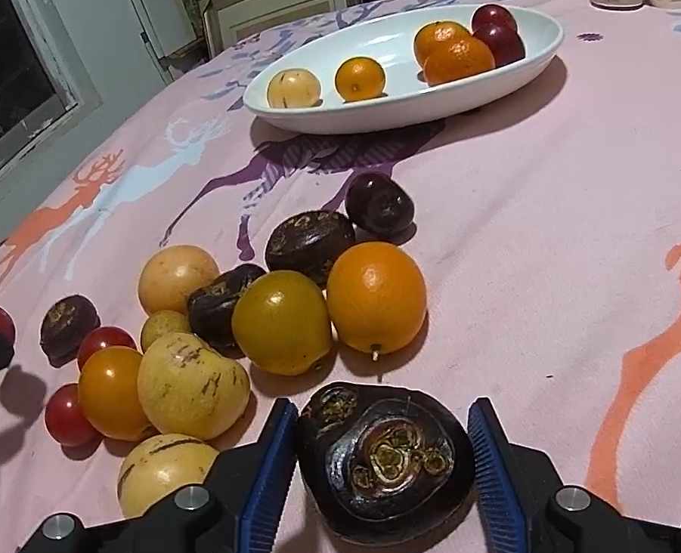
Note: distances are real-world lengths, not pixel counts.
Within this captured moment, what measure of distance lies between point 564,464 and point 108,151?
54.1 centimetres

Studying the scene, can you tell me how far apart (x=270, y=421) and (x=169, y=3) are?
1838mm

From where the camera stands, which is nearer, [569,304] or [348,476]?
[348,476]

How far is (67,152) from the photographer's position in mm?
1266

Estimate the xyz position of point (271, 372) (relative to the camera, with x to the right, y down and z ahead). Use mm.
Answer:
(-26, 35, 169)

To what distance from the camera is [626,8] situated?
15.30 inches

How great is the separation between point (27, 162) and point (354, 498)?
148.5cm

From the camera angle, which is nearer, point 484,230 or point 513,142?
point 484,230

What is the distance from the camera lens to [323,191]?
0.880ft

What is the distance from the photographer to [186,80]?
635 mm

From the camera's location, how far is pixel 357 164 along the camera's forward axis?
0.28m

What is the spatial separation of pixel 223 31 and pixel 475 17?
1.49m

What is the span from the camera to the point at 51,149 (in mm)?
1219

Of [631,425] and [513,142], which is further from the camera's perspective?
[513,142]

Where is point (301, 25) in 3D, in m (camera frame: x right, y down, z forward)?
(-0.073, -0.416, 0.691)

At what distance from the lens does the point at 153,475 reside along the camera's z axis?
4.82 inches

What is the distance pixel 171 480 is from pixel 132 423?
0.168 ft

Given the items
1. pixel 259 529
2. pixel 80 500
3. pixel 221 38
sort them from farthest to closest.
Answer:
pixel 221 38 > pixel 80 500 > pixel 259 529

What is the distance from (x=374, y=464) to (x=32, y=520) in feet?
0.56

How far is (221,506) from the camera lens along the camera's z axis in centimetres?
7.5

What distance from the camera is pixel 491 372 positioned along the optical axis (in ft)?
0.47

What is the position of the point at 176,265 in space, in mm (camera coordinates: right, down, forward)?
(-78, -6, 213)

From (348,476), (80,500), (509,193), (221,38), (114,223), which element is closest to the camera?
(348,476)
